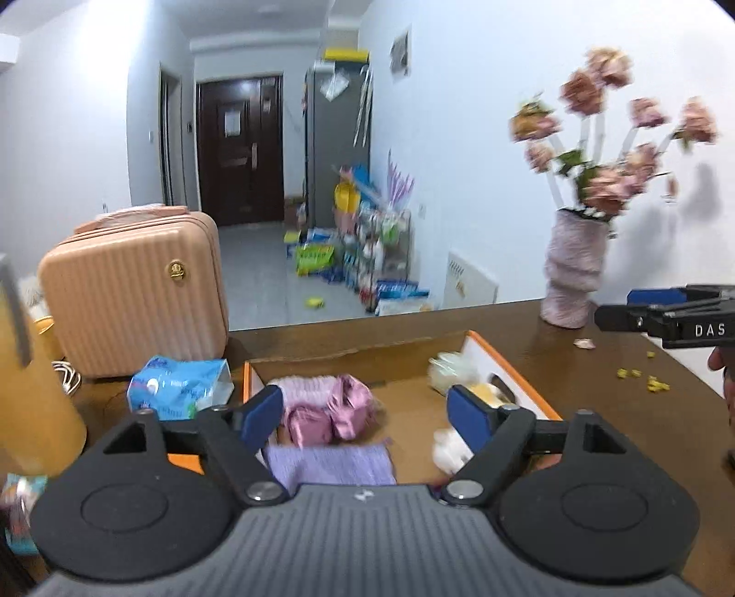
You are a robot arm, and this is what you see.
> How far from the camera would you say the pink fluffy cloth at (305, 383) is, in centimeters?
Approximately 43.4 cm.
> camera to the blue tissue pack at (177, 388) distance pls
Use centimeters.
The camera is 38.1 cm from the blue tissue pack at (177, 388).
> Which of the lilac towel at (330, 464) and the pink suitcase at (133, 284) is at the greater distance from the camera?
The pink suitcase is the farther one.
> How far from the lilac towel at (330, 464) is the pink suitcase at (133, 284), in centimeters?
35.6 cm
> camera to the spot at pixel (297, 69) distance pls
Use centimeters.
Estimated at 361.6 cm.
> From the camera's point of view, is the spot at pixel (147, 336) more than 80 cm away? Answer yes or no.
No.
